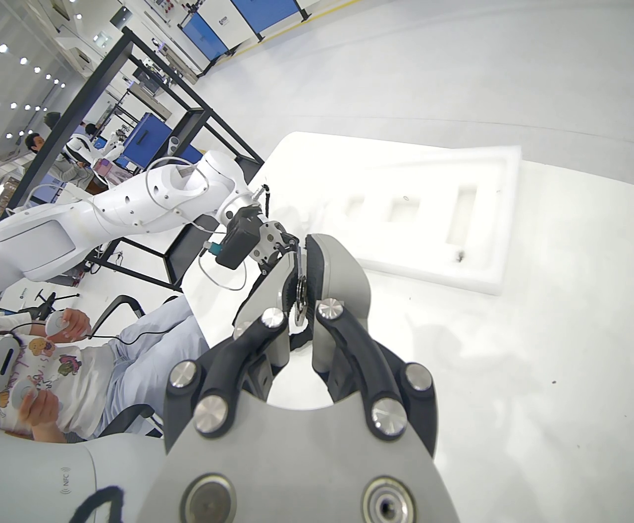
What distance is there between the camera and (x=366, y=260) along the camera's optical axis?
1.229 feet

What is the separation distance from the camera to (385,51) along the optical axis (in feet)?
5.505

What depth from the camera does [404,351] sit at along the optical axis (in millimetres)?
321

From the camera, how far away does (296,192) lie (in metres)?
0.596

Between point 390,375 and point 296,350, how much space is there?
1.237 feet

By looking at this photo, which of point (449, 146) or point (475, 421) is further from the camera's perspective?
point (449, 146)

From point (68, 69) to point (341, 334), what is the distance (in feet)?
24.136

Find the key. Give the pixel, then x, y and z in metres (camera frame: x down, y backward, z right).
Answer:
(299, 296), at (0.022, -0.114, -0.005)

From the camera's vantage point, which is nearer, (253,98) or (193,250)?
(193,250)

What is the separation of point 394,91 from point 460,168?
55.94 inches

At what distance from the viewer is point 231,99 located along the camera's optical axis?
10.241ft

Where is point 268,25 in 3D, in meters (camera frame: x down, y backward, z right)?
(-3.291, -3.268, -0.595)

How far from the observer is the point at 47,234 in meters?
0.337

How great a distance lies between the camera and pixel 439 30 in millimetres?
1459

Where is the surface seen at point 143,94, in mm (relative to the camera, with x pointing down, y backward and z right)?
(-2772, -3997, -2936)

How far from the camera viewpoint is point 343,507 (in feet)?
0.144

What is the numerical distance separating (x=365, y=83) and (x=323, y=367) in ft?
6.569
